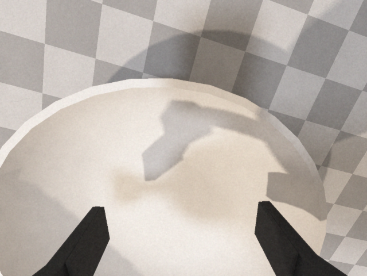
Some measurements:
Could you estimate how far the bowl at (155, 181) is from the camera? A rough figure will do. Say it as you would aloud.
twelve centimetres
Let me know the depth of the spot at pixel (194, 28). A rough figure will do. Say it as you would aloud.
nine centimetres
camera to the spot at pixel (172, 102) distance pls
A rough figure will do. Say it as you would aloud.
eight centimetres
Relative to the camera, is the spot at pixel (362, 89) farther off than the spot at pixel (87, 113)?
yes
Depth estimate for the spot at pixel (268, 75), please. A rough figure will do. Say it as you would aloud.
ten centimetres
